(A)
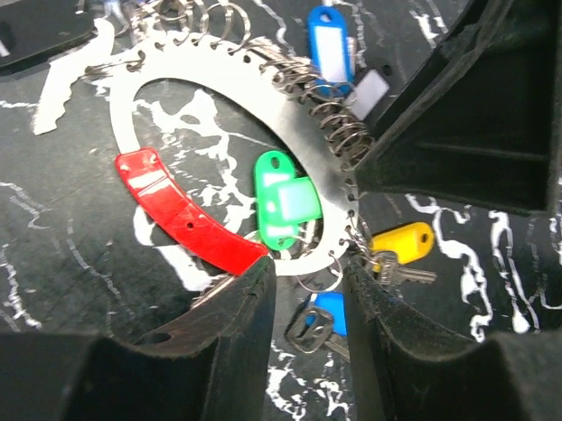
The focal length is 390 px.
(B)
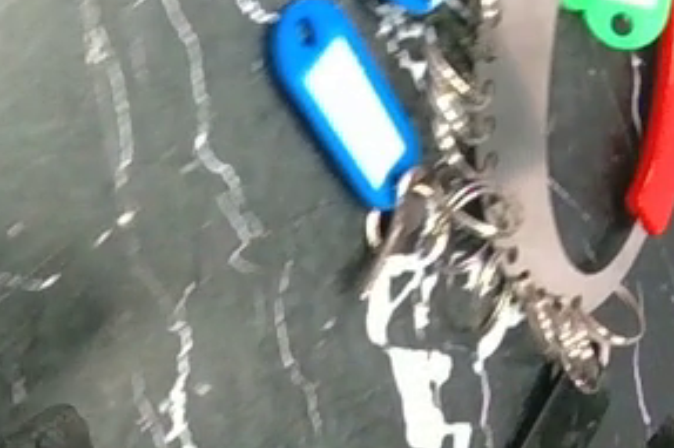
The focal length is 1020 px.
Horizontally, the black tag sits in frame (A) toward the left.
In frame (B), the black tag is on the right.
